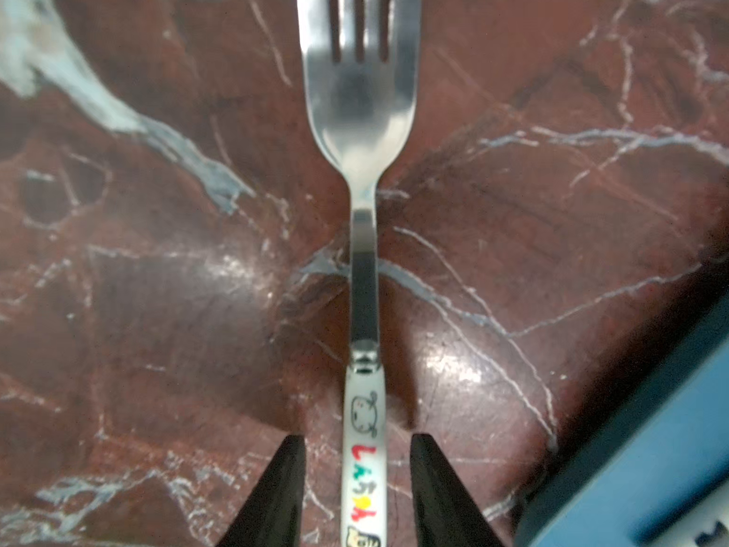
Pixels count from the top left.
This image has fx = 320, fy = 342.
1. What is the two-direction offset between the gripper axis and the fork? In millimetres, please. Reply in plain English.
Centering the claw on the fork means moving it 0 millimeters to the right and 96 millimeters up.
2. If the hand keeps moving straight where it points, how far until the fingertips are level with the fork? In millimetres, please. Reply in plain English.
Projected onto the approach axis, the distance from the fingertips to the fork comes to 13 millimeters.
